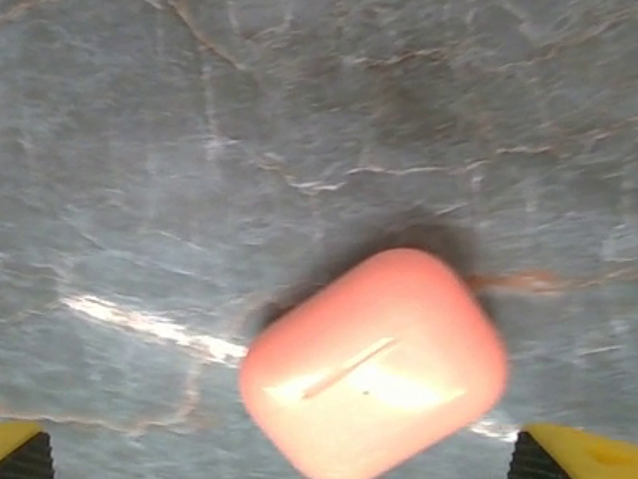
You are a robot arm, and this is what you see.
<question>From the tips of the fingers, how far is it to the coral-pink case @ x=375, y=365 (metres)? Just the number.</question>
<answer>0.05</answer>
